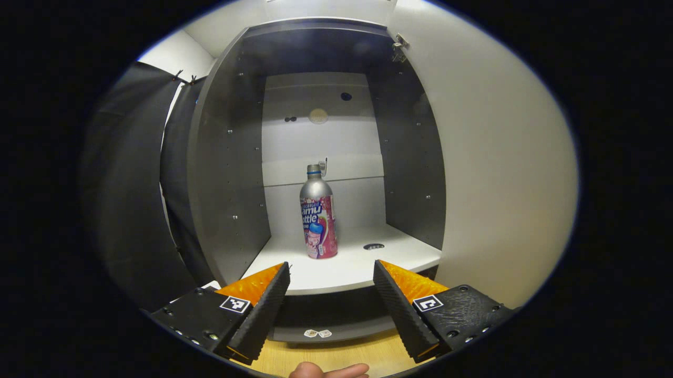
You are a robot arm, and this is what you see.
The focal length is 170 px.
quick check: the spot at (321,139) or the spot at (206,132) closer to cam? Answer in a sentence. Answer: Of the spot at (321,139) and the spot at (206,132), nearest the camera position is the spot at (206,132).
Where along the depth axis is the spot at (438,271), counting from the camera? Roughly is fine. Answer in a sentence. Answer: Seen from the camera, the spot at (438,271) lies at a depth of 229 millimeters.
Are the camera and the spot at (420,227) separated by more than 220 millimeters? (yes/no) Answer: Yes.
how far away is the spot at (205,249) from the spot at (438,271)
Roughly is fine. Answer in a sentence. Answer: distance from the spot at (438,271) to the spot at (205,249) is roughly 366 millimeters
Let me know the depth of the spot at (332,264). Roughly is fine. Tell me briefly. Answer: The spot at (332,264) is at a depth of 262 millimeters.
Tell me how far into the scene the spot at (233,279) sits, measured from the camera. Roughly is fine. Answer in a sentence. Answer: Along the camera's viewing axis, the spot at (233,279) is 180 millimeters out.
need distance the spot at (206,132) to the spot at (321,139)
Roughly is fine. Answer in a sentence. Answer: Going straight from the spot at (206,132) to the spot at (321,139) covers 324 millimeters.
